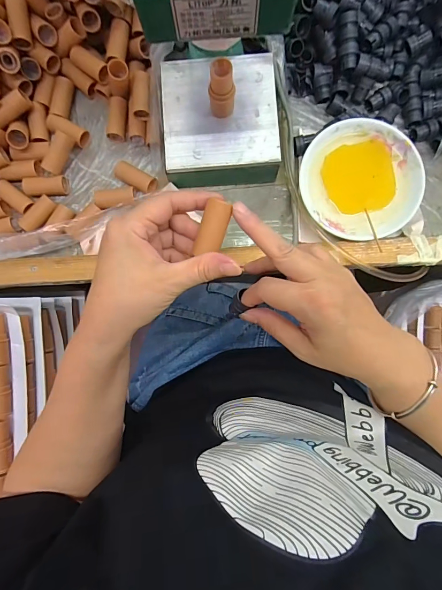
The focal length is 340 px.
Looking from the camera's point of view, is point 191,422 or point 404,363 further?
point 191,422

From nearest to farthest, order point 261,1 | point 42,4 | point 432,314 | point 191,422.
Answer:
point 261,1, point 191,422, point 42,4, point 432,314

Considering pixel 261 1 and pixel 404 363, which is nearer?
pixel 261 1

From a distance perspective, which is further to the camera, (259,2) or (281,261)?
(281,261)

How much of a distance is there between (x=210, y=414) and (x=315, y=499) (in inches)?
4.82

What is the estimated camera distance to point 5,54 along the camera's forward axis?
13.55 inches

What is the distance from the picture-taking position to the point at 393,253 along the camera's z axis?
1.217 feet

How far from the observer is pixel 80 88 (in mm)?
399

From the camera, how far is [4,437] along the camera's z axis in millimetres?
374

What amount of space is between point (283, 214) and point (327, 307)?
0.631 ft

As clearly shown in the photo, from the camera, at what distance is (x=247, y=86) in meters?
0.356

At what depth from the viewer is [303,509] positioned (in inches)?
7.57

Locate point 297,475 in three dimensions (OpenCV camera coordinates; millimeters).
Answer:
(49, 116, 216)

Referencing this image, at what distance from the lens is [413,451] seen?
10.02 inches

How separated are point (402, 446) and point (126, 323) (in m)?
0.231

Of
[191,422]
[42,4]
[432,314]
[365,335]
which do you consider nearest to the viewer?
[365,335]

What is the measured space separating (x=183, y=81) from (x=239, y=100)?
0.206ft

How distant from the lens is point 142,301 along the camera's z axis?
9.51 inches

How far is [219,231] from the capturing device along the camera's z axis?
25.1cm

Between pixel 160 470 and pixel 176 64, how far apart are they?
389 millimetres

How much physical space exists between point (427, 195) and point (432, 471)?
30.7cm

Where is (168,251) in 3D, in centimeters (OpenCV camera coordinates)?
(-4.4, -3.7, 28.6)

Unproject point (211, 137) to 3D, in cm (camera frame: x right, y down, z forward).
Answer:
(-1.0, -16.5, 35.3)
